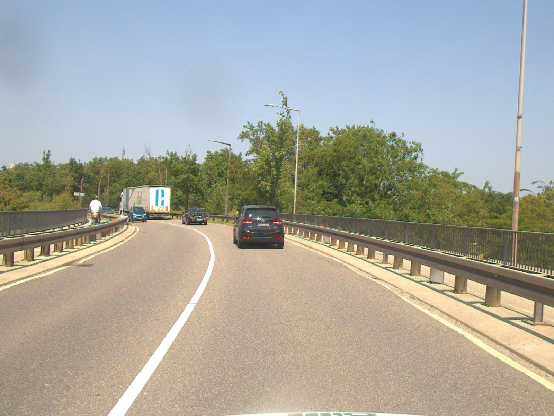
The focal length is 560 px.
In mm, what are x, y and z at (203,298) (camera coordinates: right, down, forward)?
(-1234, 1447, 9454)

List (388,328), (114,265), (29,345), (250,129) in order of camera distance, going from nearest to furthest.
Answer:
(29,345)
(388,328)
(114,265)
(250,129)

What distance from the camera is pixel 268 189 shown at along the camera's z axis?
49.1m

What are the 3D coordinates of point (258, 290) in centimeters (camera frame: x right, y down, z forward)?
(-33, 146, 1039)

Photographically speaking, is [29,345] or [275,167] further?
[275,167]

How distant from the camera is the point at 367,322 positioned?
7580 mm

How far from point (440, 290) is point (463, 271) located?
114cm

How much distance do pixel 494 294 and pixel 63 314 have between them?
20.7 ft

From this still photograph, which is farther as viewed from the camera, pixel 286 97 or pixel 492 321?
pixel 286 97

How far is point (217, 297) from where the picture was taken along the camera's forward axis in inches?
375

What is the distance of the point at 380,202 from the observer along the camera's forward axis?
42.1m

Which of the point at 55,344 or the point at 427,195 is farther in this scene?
the point at 427,195

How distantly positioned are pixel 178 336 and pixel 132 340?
0.54 m

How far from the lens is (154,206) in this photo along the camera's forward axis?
66680 mm

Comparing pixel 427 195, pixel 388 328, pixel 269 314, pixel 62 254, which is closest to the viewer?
pixel 388 328

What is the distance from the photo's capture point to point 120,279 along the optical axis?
12010 mm

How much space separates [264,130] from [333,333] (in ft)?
160

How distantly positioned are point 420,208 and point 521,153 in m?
30.4

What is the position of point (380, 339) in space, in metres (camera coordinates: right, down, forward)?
(1.23, 1.48, 6.56)

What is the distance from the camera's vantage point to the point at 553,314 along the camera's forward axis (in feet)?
24.9

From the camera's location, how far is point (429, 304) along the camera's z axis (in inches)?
348

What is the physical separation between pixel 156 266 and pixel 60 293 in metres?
4.80

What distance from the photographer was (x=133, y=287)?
10812mm
